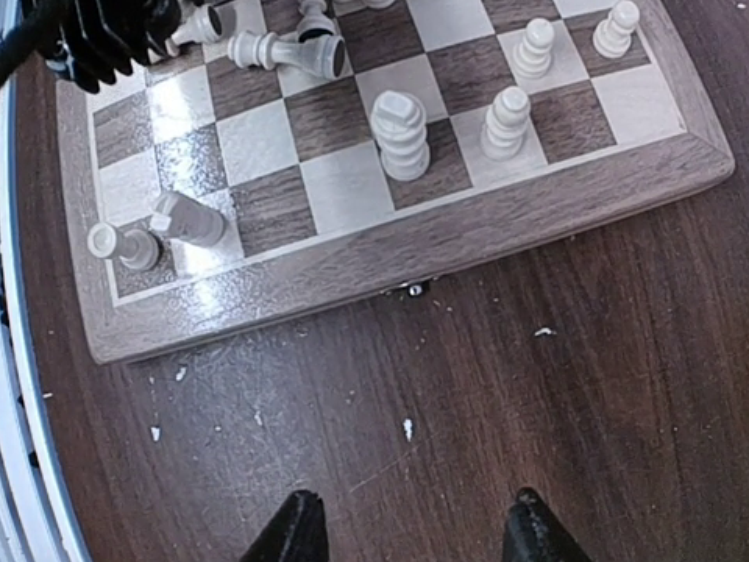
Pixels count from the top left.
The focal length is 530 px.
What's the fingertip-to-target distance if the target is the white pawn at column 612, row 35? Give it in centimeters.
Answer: 18.6 cm.
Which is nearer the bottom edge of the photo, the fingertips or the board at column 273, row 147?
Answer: The fingertips.
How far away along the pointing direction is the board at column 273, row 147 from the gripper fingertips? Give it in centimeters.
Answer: 13.9 cm.
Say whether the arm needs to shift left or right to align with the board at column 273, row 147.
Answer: Left.
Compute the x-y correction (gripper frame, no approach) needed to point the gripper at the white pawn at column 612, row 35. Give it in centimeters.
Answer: Right 8.2 cm, up 8.2 cm.
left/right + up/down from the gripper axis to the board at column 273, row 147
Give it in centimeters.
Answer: Left 5.4 cm, up 3.5 cm.
